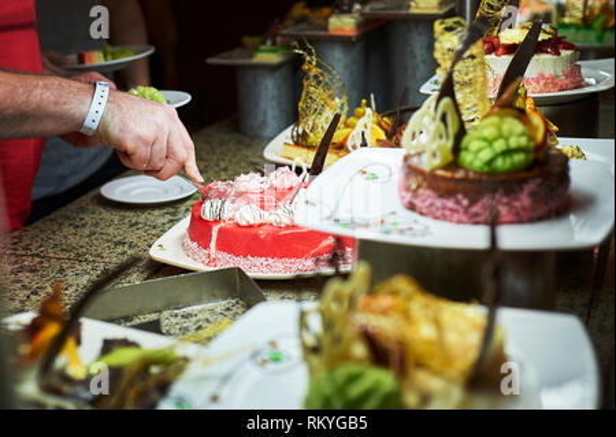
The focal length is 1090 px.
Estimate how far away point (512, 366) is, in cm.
115.6
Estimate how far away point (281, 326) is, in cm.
126.7
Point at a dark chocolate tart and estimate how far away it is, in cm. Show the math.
Location: (481, 188)
Endpoints: (400, 193), (568, 189)
Apparent size = sqrt((568 - 400)^2 + (193 - 189)^2) = 168 px
Physical size: about 20.0 cm
Distance = focal length * physical size / apparent size = 1090 * 20.0 / 168 = 129.8 cm
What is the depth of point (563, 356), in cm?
115.6
